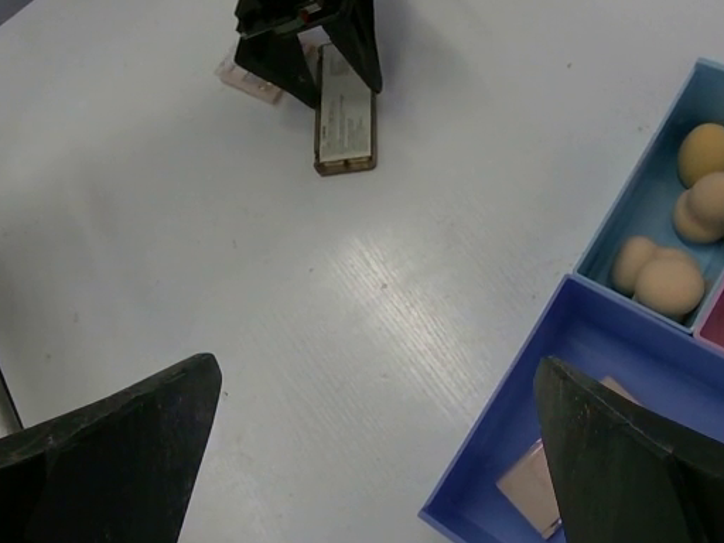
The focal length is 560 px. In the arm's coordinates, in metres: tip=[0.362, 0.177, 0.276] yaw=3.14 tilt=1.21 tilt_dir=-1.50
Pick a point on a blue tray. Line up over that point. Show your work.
Blue tray: at (591, 330)
Spot straight below the gripper: (463, 442)
Error right in the picture ≈ 0.092 m
Error up in the picture ≈ 0.073 m
Picture right, in the arm's axes = (cos(yaw), sin(yaw)) = (cos(3.14), sin(3.14)) = (-1.000, 0.002)
Picture up, in the arm's axes = (-sin(yaw), cos(yaw)) = (-0.002, -1.000)
Move = error right * picture right + error up * picture up = 0.092 * (-1.000, 0.002) + 0.073 * (-0.002, -1.000) = (-0.092, -0.073) m
Goal = tip + move = (0.362, 0.177) + (-0.092, -0.073) = (0.270, 0.104) m
Distance to move = sqrt((-0.092)^2 + (-0.073)^2) = 0.117 m
Lined up already (within 0.02 m)? 0.117 >= 0.02, so no
